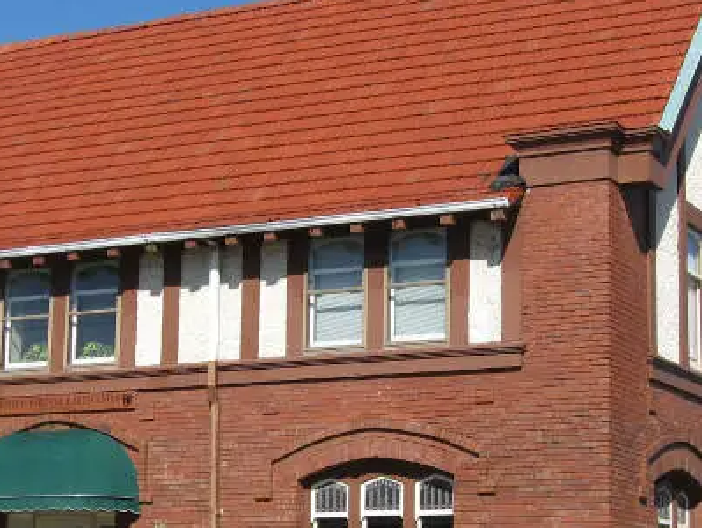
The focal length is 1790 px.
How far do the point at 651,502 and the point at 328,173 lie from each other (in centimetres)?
649

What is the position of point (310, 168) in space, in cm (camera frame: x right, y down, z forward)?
(-59, -139, 2608)

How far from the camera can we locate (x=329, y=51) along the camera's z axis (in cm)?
2874

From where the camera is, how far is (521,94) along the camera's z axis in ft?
84.3

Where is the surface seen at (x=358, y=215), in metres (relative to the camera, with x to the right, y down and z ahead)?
(0.09, -0.66, 24.44)

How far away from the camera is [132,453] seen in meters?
26.0

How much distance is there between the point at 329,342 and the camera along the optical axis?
82.8ft

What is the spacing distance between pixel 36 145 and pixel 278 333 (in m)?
6.58

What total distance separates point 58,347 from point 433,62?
714 centimetres

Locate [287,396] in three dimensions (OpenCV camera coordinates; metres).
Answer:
(-0.89, 1.86, 25.03)

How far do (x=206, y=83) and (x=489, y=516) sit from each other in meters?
9.60

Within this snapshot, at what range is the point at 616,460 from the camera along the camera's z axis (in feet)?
75.7

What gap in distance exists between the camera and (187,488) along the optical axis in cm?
2547

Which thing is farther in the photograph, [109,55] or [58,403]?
[109,55]

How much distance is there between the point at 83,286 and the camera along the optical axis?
27197mm

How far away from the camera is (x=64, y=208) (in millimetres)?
27542

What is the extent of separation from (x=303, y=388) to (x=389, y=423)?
1.45 m

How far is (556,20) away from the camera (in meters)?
27.1

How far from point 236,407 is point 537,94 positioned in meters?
6.14

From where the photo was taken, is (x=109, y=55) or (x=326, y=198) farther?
(x=109, y=55)
